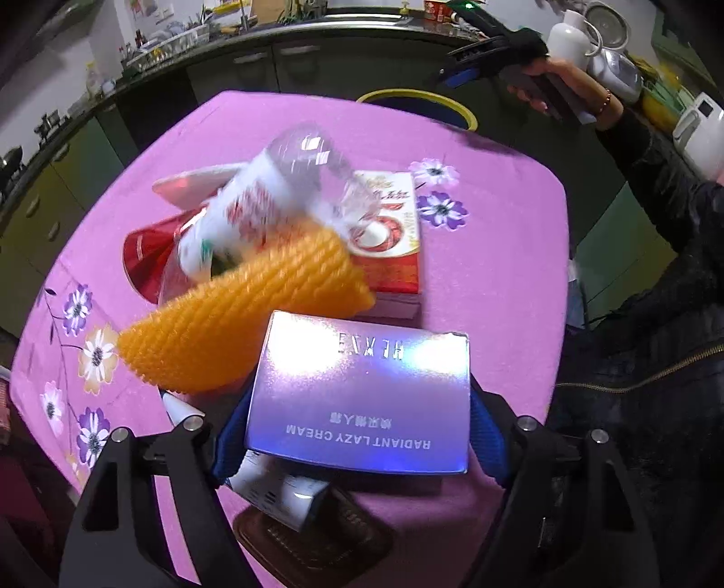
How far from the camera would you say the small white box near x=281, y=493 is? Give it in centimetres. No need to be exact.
10 centimetres, roughly.
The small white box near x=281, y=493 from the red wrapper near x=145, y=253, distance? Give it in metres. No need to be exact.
About 0.17 metres apart.
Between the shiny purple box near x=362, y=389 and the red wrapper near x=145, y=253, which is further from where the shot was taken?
That's the red wrapper.
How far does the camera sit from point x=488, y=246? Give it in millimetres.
219 millimetres.
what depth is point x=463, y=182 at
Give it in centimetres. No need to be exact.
26 centimetres.
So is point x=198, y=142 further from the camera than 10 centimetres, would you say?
yes
